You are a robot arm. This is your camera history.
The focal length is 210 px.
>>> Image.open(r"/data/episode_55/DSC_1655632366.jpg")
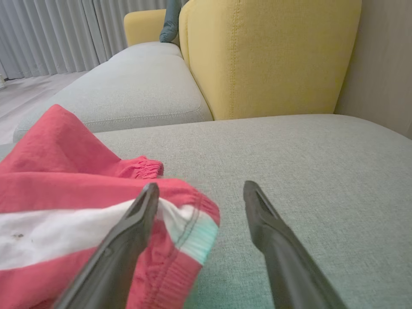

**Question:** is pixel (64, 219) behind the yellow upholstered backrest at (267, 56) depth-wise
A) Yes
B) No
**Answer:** B)

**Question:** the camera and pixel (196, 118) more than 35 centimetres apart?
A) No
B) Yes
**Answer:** B)

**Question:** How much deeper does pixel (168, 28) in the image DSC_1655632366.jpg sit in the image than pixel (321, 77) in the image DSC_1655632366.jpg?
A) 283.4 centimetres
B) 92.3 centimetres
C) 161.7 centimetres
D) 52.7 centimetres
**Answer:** C)

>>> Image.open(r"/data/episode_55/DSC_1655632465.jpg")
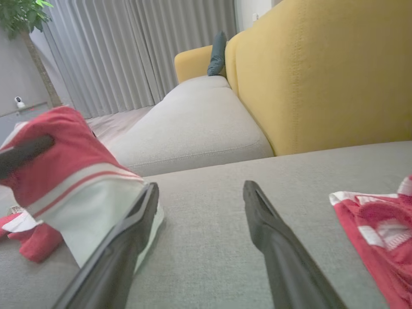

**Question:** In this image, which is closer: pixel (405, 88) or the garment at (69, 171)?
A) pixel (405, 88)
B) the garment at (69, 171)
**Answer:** B)

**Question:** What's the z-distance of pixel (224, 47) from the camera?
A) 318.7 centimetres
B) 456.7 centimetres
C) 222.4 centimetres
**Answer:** C)

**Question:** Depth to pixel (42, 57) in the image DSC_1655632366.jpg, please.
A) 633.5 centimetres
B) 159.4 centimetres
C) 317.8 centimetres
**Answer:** C)

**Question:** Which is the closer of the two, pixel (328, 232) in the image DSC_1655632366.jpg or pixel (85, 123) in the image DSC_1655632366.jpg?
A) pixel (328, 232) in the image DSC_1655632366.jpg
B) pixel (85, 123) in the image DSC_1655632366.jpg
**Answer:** A)

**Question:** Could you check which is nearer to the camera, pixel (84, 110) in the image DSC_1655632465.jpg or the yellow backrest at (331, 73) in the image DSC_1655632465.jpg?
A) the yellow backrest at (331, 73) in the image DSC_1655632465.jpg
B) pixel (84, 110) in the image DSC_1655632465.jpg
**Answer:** A)

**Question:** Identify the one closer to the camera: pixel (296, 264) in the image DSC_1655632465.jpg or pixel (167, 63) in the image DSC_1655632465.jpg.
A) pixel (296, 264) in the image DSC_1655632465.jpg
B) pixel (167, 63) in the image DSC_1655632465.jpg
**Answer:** A)

